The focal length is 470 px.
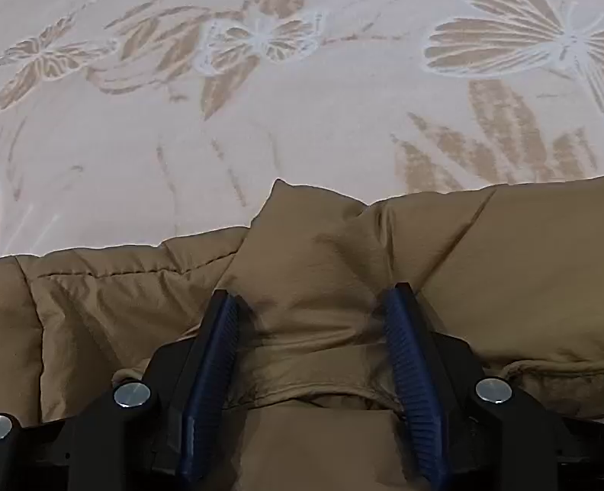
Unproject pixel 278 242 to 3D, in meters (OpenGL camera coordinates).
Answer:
(-0.006, 0.001, -0.127)

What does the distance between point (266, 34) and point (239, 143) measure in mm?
83

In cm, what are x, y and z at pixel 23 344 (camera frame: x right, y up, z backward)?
(-6.5, -2.5, -9.6)

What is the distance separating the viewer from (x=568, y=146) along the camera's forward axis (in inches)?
5.65

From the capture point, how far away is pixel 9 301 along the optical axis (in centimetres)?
10.1

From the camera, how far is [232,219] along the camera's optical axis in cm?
14.9

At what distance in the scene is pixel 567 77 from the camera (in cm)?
16.5

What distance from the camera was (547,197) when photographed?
0.106 m

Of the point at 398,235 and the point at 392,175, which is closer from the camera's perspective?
the point at 398,235

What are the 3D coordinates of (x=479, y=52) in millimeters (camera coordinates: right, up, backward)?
(77, 82, -183)

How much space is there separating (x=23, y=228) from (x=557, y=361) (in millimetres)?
182

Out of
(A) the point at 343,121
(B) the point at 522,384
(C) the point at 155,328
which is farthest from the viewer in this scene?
(A) the point at 343,121

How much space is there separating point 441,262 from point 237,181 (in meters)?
0.076

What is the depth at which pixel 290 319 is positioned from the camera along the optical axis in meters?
0.122

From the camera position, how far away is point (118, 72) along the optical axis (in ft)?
0.734

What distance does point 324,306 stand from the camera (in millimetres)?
121

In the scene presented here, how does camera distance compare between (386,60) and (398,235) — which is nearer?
(398,235)

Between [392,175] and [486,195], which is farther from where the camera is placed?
[392,175]

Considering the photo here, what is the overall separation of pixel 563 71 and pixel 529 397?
15.2cm

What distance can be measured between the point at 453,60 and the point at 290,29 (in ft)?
0.279

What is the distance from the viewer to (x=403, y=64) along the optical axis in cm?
18.6

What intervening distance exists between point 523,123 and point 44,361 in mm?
167

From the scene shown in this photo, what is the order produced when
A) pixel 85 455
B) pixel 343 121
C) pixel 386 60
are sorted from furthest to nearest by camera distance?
pixel 386 60
pixel 343 121
pixel 85 455
